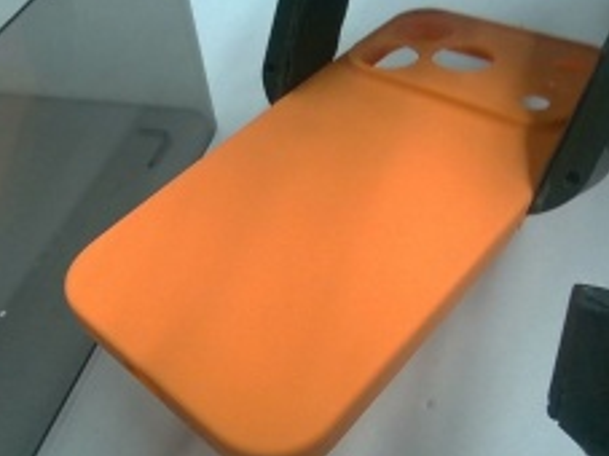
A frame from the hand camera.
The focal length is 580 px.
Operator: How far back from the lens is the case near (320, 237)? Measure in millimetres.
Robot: 136
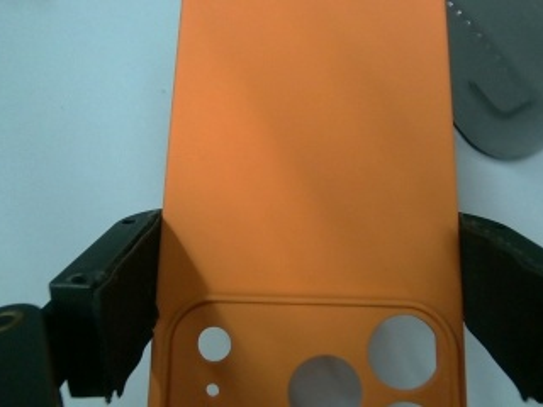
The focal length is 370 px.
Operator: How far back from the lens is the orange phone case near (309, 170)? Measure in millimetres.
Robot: 83
